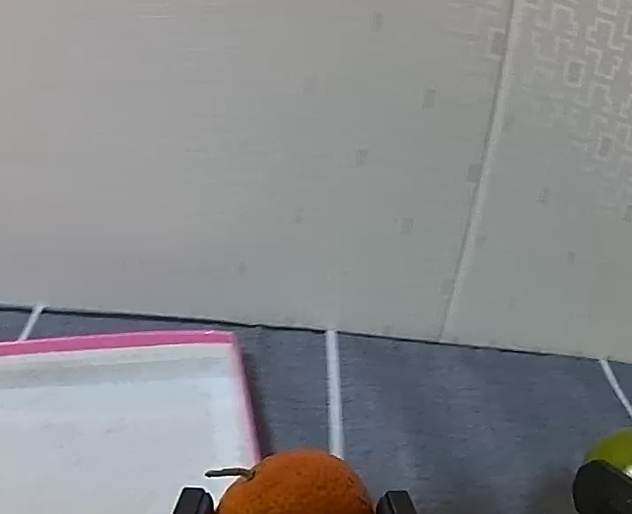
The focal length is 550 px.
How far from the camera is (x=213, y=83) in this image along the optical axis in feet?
0.906

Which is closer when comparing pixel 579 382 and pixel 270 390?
pixel 270 390

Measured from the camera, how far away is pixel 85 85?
10.76 inches

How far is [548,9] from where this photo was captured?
0.252 metres

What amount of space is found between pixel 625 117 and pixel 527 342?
0.539 ft

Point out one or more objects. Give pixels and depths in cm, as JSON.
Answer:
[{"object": "pale wall", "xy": [209, 51], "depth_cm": 26.8}]

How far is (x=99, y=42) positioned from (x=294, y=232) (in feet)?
0.509

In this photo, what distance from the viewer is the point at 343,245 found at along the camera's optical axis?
320 millimetres

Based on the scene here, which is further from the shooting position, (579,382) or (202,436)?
(579,382)

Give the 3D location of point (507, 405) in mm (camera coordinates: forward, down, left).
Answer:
(300, 84, -114)

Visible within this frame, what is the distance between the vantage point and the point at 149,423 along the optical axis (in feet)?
0.850

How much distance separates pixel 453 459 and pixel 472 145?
168mm

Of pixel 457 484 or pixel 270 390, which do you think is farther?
pixel 270 390

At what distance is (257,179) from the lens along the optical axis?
0.302 meters

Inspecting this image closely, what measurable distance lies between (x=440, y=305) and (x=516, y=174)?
3.79 inches

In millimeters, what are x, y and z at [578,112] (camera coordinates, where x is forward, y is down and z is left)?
(277, -87, -146)

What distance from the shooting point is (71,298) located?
0.336 metres

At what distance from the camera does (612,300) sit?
1.090 feet
